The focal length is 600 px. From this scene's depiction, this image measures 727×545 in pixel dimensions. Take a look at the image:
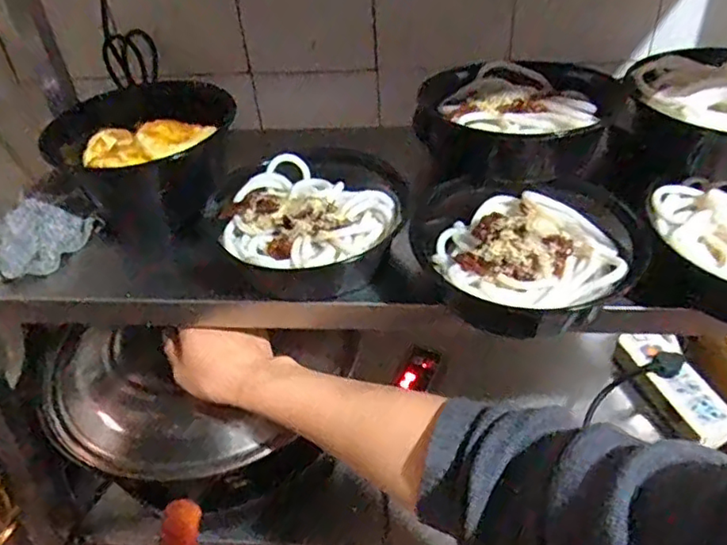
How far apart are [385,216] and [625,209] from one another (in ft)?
0.613

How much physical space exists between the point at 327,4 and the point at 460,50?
0.157 m

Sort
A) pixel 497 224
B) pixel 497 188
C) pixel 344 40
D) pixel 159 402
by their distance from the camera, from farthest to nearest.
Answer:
pixel 344 40 > pixel 159 402 > pixel 497 188 > pixel 497 224

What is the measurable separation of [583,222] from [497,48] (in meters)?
0.270

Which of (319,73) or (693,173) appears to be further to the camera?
(319,73)

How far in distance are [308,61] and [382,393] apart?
1.471ft

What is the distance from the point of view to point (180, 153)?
52.1 centimetres

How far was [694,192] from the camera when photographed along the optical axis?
484 mm

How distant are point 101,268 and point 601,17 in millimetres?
642

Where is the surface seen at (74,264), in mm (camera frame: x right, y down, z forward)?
(-271, -8, 561)

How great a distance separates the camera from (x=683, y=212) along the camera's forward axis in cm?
46.5

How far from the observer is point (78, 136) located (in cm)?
56.9

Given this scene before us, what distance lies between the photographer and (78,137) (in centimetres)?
56.9

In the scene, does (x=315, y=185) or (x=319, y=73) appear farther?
(x=319, y=73)

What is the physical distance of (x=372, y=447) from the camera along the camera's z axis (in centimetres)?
41.2

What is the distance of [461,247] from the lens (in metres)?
0.482

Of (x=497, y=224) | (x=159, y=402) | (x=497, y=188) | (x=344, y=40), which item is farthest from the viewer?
(x=344, y=40)

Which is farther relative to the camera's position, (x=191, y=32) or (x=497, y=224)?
(x=191, y=32)

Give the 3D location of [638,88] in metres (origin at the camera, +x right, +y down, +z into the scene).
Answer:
(0.230, -0.154, 0.501)

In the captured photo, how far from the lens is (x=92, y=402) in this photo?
0.589 metres

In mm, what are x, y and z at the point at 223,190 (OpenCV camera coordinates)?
(-123, -72, 527)

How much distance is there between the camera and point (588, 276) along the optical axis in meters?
0.436

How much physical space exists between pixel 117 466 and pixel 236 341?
15.7cm
